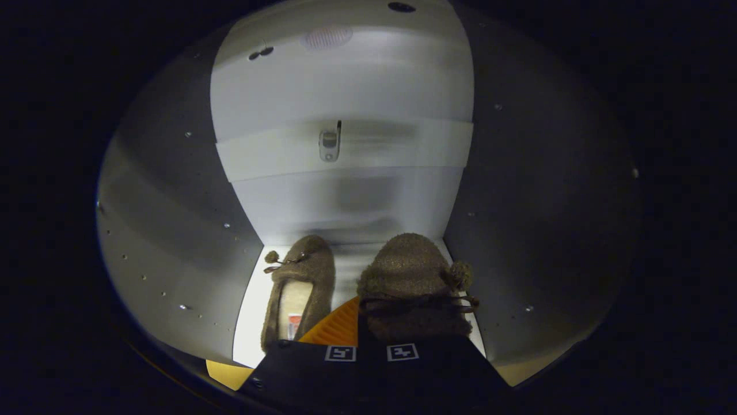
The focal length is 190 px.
Prompt: Is point (x=523, y=142) or is the small metal fitting near (x=329, y=144) the farther one from the camera?
Response: small metal fitting near (x=329, y=144)

Prompt: How far into the scene is the white cabinet floor near (x=251, y=323), counting from the camera? Give it in inches.
Response: 7.0

Prompt: From where this photo was taken, how far away is the open shoe cabinet near (x=345, y=202)? Give it in inches.
Response: 10.3

Prompt: Need to know the nearer one: point (x=400, y=97) or point (x=479, y=268).
Response: point (x=400, y=97)

Prompt: Does point (x=500, y=147) fall at a range of less than 10 inches from the camera? (Y/N)
Response: Y

Prompt: Can you estimate how far the open shoe cabinet near (x=345, y=202) is from the white cabinet floor near (x=251, y=323)? Give it in inches.
Response: 9.7

